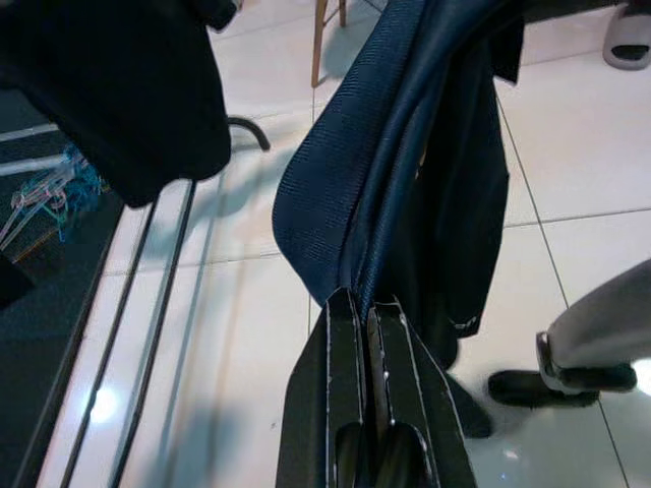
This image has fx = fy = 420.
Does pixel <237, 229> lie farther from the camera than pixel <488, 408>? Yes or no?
Yes.
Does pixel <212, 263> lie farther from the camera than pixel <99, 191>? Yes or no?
No.
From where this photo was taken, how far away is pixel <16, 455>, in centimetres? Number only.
93.7
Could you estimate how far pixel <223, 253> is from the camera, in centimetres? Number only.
109.0
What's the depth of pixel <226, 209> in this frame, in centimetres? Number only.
117.4
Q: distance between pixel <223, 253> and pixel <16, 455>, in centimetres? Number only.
65.1
